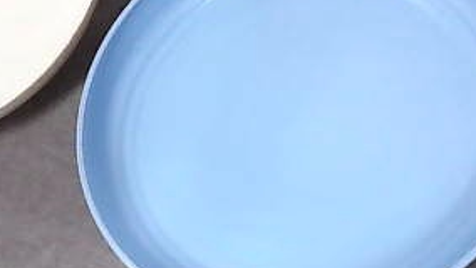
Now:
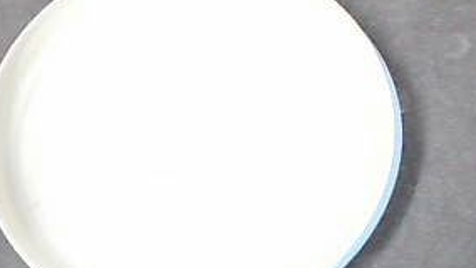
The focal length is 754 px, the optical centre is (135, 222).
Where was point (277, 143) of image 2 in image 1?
[391, 116]
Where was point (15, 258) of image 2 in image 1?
[90, 234]
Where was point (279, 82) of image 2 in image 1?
[397, 44]
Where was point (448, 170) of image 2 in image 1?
out of view
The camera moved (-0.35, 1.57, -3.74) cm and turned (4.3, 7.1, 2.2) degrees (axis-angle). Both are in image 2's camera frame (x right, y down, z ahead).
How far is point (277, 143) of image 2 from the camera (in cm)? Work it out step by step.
In image 1: (391, 116)
Lens distortion: small
Without the rotation = (391, 116) rotated by (-4.3, -7.1, -2.2) degrees = (286, 168)
Disparity in y = 168 - 143 = 25 px
Pixels from centre = 168 - 222 = -54 px
Depth = (focal length × move down - pixels from centre × move ahead) / disparity = (754 × 1.57 - (-54) × (-3.74)) / 25 = (1183.78 - 201.96) / 25 = 981.82 / 25 = 39.3 cm
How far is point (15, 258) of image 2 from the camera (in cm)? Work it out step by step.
In image 1: (90, 234)
Lens distortion: small
Without the rotation = (90, 234) rotated by (-4.3, -7.1, -2.2) degrees = (-4, 295)
Disparity in y = 295 - 258 = 37 px
Pixels from centre = 295 - 222 = 73 px
Depth = (focal length × move down - pixels from centre × move ahead) / disparity = (754 × 1.57 - 73 × (-3.74)) / 37 = (1183.78 - (-273.02)) / 37 = 1456.8 / 37 = 39.4 cm
